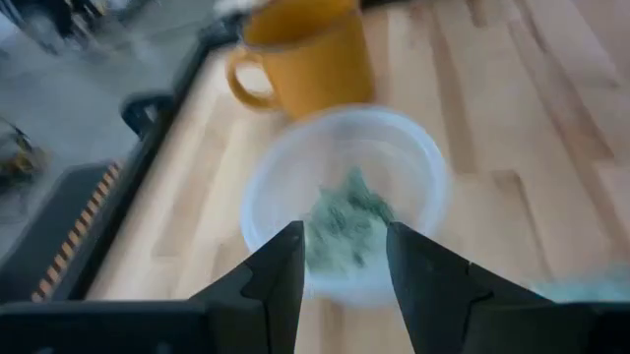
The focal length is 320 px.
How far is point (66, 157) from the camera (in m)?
2.28
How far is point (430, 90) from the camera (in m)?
0.29
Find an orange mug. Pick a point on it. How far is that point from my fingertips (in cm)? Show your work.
Where the fingertips would meet: at (347, 235), depth ~ 11.0 cm
Orange mug: at (313, 68), depth ~ 25.9 cm
Forward = object depth - fingertip depth = 25.9 - 11.0 = 14.9 cm
Right of the fingertips ~ -1.4 cm
Down from the fingertips ~ -11.0 cm
Straight-line distance = sqrt(forward**2 + right**2 + down**2) = sqrt(14.9**2 + (-1.4)**2 + (-11.0)**2) = 18.6 cm
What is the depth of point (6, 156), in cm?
235.6
